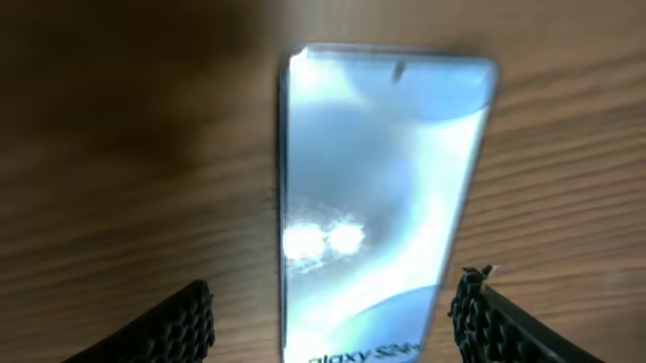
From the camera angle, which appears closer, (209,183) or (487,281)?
(209,183)

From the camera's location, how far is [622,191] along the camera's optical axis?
0.17m

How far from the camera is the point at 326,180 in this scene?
12.7 centimetres

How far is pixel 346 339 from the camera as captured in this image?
164 mm

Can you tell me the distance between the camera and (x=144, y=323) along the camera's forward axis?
6.9cm

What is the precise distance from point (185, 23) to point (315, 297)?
0.12 metres

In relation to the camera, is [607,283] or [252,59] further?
[607,283]

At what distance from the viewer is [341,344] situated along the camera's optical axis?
165 millimetres

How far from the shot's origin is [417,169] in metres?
0.13

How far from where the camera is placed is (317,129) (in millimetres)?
117

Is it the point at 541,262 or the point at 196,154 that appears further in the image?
the point at 541,262

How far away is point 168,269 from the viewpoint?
0.439 ft

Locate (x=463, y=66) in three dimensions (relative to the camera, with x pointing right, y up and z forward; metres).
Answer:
(0.052, 0.043, 0.121)

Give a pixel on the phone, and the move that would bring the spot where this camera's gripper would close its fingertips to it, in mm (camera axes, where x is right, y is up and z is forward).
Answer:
(379, 192), offset (23, 30, 38)

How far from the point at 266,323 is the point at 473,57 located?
0.482 feet

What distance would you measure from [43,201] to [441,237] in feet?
0.51

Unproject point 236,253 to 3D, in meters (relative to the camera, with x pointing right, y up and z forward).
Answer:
(-0.037, -0.030, 0.138)

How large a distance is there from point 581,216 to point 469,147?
0.09 metres
